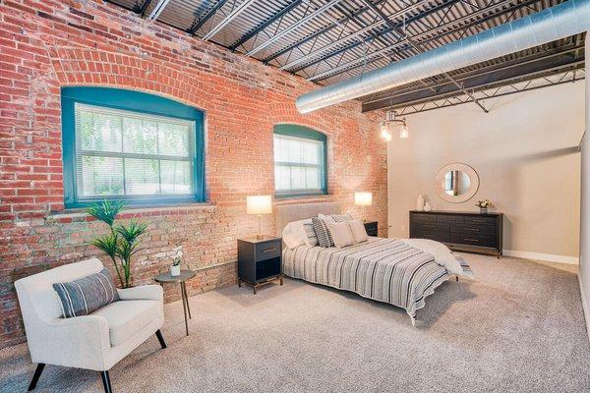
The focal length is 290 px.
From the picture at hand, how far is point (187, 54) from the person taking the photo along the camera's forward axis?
163 inches

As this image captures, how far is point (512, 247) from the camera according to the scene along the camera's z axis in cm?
632

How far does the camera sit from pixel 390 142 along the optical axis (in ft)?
27.2

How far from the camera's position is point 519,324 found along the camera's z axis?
3.21 meters

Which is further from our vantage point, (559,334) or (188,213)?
(188,213)

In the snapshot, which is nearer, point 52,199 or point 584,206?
point 52,199

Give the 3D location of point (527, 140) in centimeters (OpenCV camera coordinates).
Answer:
(487, -118, 612)

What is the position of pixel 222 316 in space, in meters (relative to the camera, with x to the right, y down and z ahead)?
(-0.88, 1.46, 3.54)

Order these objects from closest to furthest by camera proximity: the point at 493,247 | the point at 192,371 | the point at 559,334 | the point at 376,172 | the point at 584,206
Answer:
the point at 192,371, the point at 559,334, the point at 584,206, the point at 493,247, the point at 376,172

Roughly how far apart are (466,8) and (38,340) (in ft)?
18.4

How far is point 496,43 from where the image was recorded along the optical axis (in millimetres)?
3156

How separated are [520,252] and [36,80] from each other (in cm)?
847

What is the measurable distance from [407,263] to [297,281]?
1867 millimetres

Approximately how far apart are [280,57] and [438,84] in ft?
10.2

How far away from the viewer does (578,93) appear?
220 inches

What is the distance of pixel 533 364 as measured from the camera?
8.19 ft

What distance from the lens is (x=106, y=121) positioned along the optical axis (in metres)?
3.66

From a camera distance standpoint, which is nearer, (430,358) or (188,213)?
(430,358)

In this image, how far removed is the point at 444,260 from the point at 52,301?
170 inches

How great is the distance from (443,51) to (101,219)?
440cm

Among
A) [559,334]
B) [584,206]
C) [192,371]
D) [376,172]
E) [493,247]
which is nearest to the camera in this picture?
[192,371]

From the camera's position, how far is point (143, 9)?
11.9 ft

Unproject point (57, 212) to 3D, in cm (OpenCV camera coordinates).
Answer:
(-255, 17, 314)
